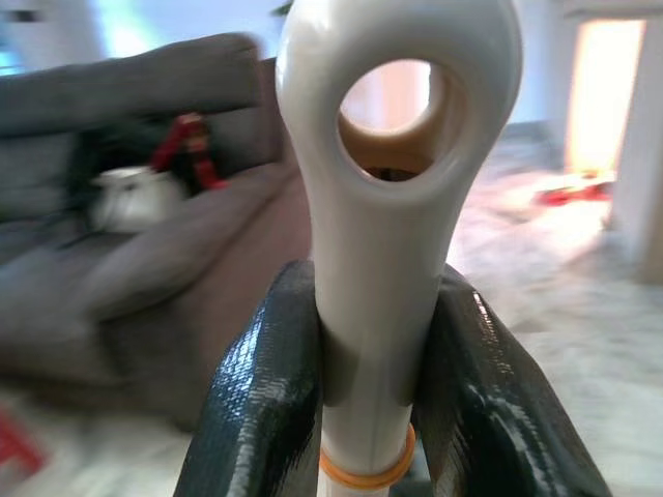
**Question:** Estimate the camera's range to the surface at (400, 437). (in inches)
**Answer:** 3.6 in or so.

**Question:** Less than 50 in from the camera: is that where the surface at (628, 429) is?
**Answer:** yes

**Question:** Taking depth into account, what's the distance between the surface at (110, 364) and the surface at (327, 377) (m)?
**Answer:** Approximately 0.994 m.

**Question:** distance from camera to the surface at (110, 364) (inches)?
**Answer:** 36.0 in from the camera.

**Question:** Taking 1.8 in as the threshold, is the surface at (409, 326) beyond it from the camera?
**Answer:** yes

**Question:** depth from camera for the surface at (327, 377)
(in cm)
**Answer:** It's about 7.9 cm away.

